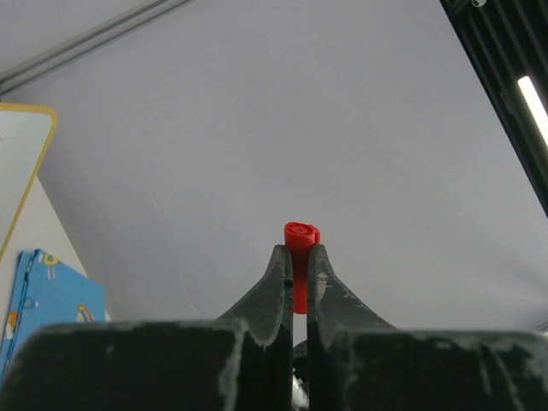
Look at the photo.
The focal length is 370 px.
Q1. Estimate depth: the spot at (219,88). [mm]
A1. That's 828 mm.

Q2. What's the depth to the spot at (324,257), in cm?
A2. I'd estimate 12.6 cm.

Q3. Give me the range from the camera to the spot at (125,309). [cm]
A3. Roughly 84.7 cm from the viewpoint.

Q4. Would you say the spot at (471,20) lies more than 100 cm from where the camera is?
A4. Yes

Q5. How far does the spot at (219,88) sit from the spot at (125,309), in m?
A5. It comes to 0.531 m.

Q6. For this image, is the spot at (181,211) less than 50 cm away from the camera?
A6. No

